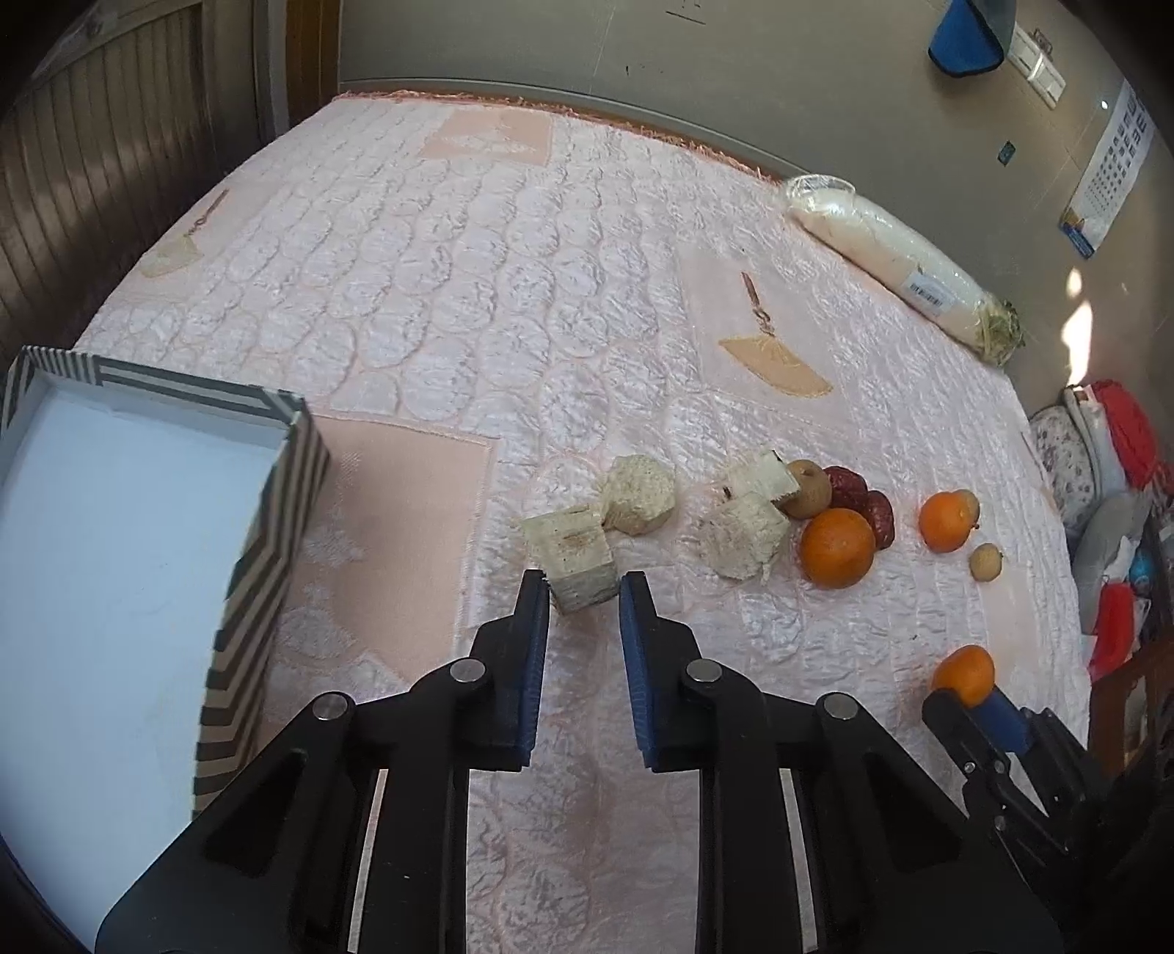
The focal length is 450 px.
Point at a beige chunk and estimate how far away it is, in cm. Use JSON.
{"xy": [569, 544], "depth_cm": 12.4}
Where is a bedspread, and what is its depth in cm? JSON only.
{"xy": [532, 279], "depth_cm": 21.3}
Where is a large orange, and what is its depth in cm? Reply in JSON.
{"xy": [837, 544], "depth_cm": 15.2}
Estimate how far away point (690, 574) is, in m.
0.160
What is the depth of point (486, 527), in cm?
15.0
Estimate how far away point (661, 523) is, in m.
0.162
